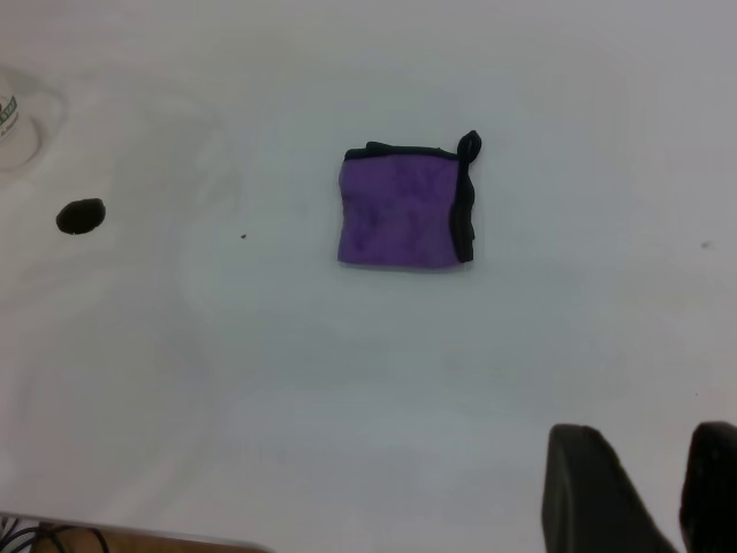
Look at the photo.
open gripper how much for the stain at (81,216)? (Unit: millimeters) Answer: 42 mm
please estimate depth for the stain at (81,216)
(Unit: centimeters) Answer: 62.3 cm
